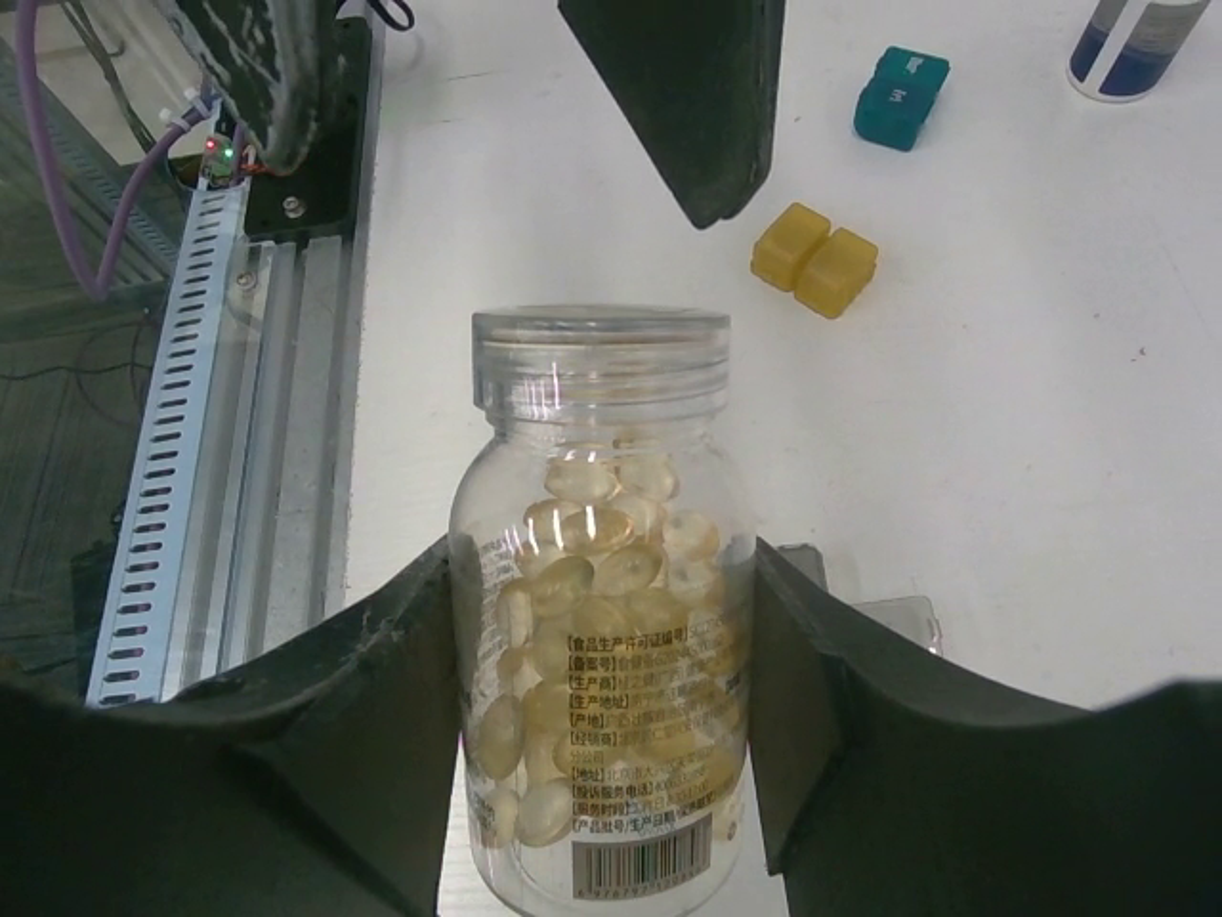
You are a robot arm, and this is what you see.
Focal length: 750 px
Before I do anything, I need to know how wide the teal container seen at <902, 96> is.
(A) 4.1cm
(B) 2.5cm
A
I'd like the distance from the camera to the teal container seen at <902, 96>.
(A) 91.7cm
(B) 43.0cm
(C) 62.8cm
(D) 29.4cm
B
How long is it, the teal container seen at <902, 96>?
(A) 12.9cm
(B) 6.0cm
B
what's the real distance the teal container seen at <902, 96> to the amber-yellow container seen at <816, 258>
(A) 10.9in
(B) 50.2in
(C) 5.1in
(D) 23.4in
C
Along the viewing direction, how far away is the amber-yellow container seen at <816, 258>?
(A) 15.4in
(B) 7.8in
A
